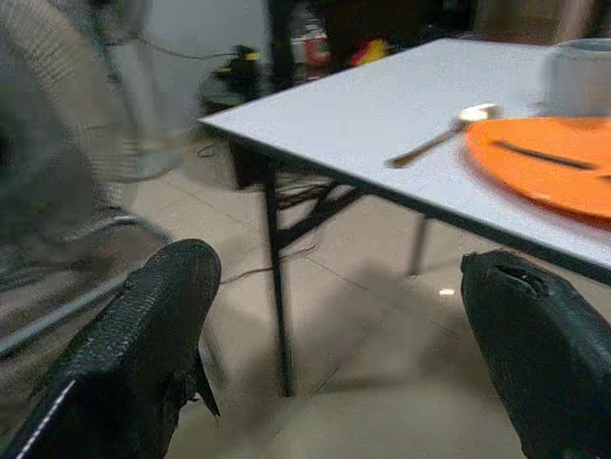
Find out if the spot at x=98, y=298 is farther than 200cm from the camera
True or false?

false

